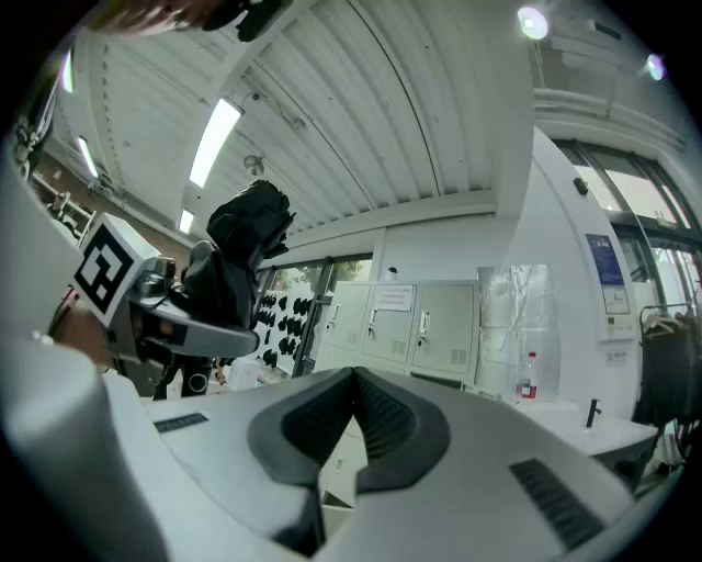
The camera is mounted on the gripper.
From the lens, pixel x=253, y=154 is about 3.3ft away.
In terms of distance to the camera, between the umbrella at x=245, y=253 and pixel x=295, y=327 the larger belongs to pixel x=295, y=327.
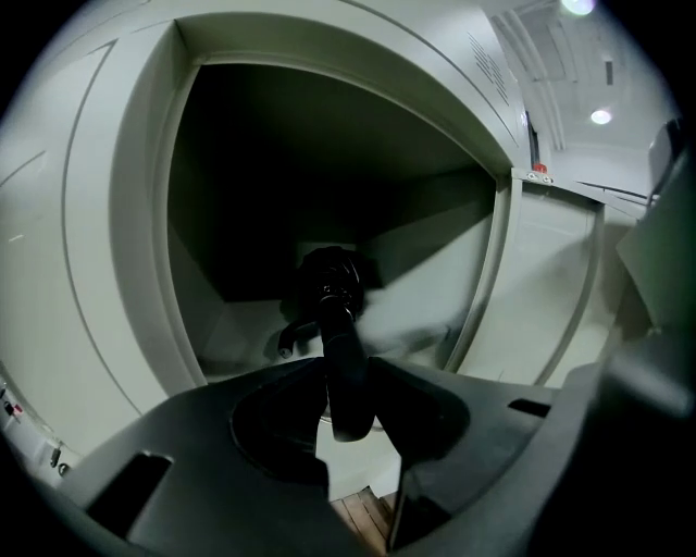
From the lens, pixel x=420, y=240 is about 0.9ft away.
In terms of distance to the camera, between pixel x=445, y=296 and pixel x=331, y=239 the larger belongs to pixel x=331, y=239.
